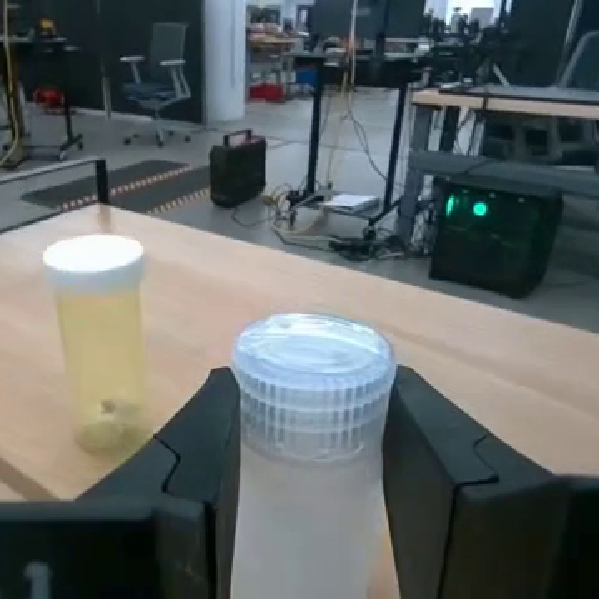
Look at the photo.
If a vertical line swept across the image from right to left, which would it hit last: the small pale bottle at pixel (94, 263) or the white bottle at pixel (311, 360)? Format: JSON Answer: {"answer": "the small pale bottle"}
Sweeping the white bottle at pixel (311, 360) away from the small pale bottle at pixel (94, 263) means moving it which way in the image, left or right? Format: JSON Answer: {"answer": "right"}
